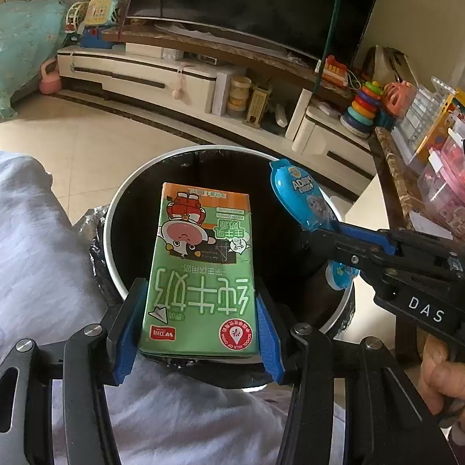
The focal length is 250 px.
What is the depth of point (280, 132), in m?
1.042
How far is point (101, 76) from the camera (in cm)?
110.3
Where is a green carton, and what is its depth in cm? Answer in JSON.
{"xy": [200, 300], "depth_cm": 9.9}
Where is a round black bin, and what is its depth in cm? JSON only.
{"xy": [293, 275], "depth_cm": 23.4}
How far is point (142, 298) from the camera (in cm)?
9.8
